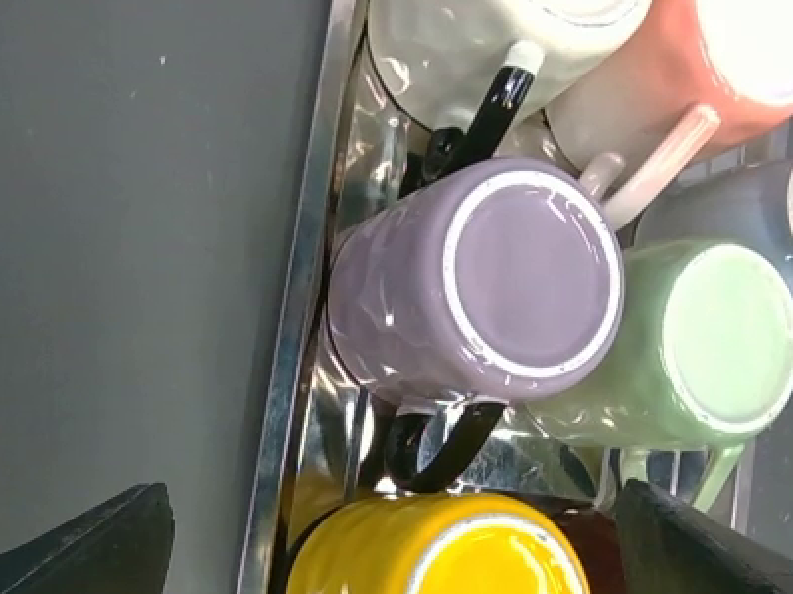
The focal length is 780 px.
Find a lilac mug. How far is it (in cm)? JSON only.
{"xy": [475, 297], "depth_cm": 25.1}
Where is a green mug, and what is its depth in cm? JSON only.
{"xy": [700, 370], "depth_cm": 28.5}
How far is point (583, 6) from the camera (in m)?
0.27
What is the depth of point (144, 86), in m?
0.29
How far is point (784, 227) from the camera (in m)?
0.30
